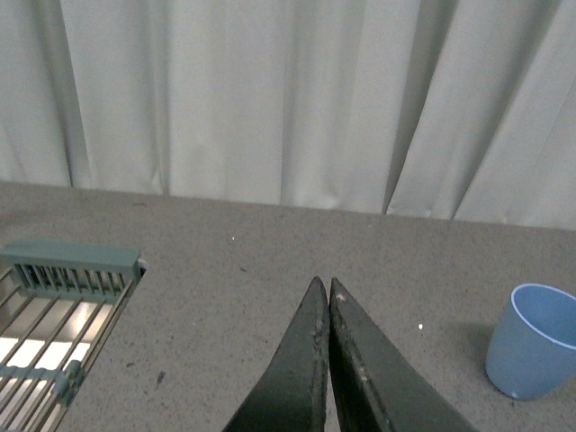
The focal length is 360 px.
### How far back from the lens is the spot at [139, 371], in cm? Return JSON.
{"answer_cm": 36.9}

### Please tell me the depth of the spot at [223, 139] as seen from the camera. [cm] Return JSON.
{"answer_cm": 60.1}

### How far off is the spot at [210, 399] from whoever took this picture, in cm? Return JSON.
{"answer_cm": 34.9}

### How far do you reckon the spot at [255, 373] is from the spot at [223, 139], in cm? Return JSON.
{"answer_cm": 38.0}

